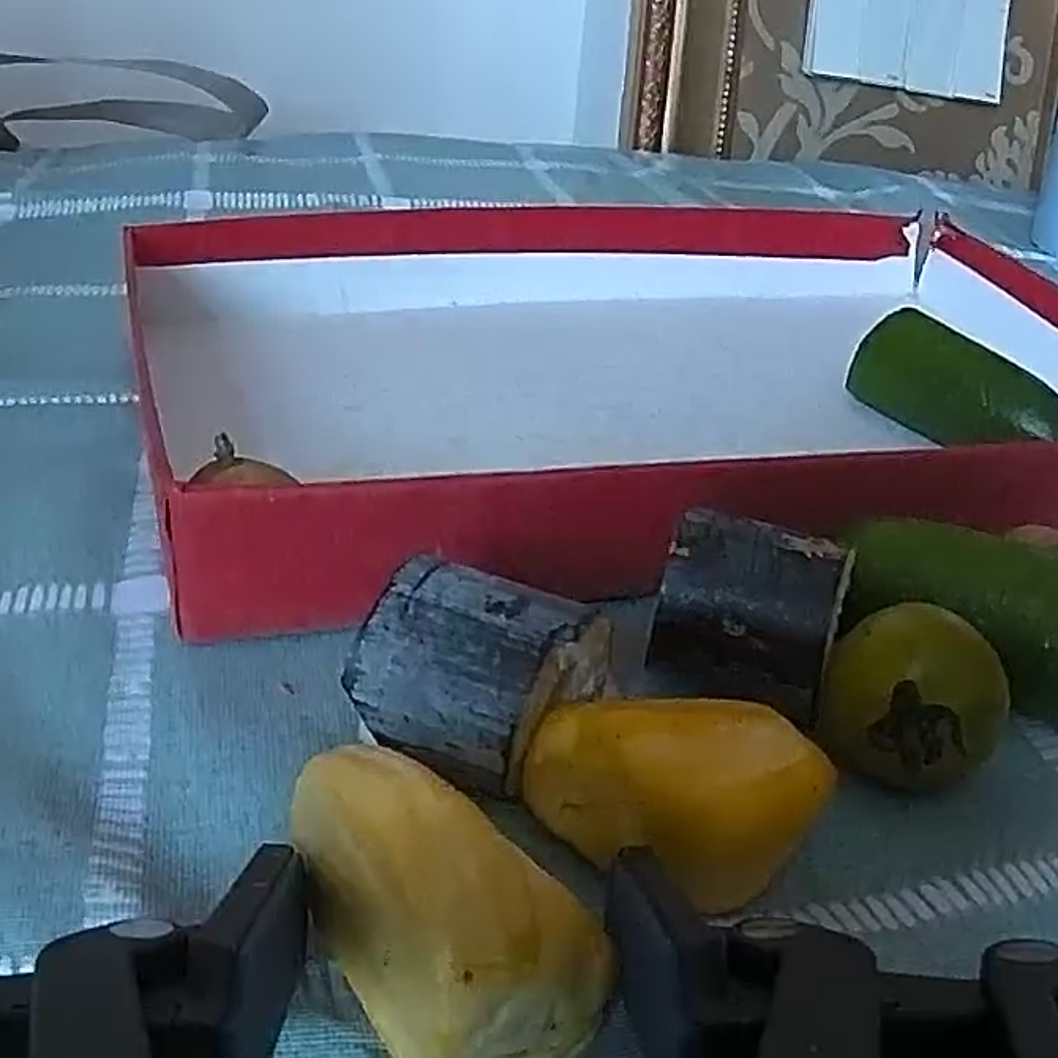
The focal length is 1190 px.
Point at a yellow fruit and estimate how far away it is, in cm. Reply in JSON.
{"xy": [717, 790], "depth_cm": 16.9}
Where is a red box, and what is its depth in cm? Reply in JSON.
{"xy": [507, 390], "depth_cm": 33.8}
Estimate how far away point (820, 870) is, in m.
0.19
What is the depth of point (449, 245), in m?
0.40
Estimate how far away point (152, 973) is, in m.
0.10
